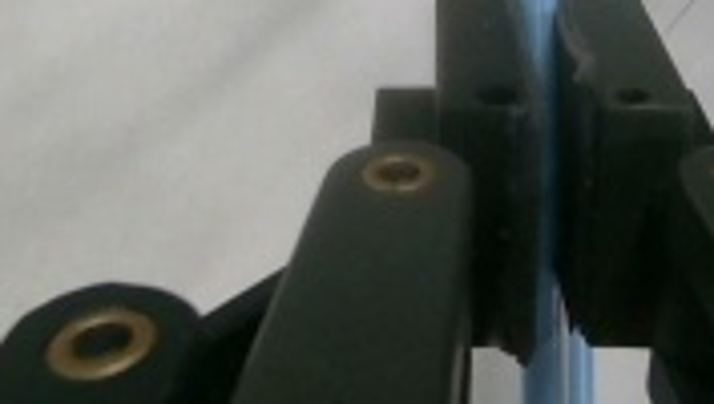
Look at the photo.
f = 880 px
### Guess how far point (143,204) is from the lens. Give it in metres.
I'd say 0.144m.

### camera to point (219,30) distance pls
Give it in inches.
6.2in, roughly.

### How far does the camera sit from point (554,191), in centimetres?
9.8cm.

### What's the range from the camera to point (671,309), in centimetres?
Looks like 8.3cm.

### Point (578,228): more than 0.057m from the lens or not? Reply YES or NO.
YES.

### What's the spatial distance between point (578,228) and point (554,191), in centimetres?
Estimated: 0.9cm.

